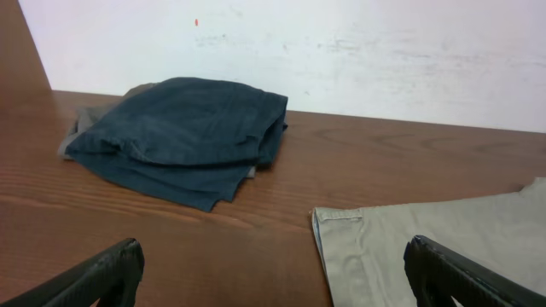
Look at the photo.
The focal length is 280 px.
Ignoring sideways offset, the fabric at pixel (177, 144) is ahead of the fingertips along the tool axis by 27.9 centimeters.
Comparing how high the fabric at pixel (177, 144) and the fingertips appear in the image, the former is higher.
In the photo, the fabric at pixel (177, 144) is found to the left of the gripper.
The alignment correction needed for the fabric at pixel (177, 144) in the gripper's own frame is 13.5 centimeters left and 8.5 centimeters down.
